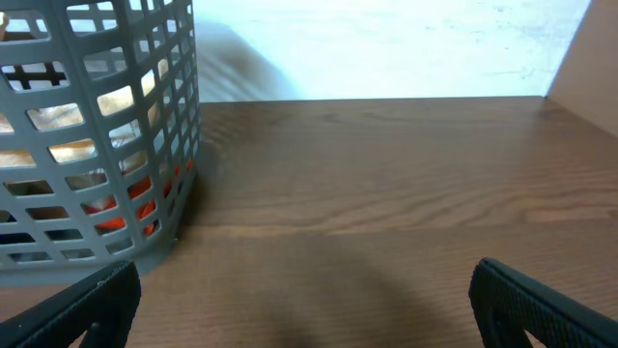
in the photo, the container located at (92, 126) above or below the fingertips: Above.
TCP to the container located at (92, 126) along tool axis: 100 mm.
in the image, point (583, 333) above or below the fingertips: Below.
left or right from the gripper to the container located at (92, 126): Left.
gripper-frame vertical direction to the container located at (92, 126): Up.
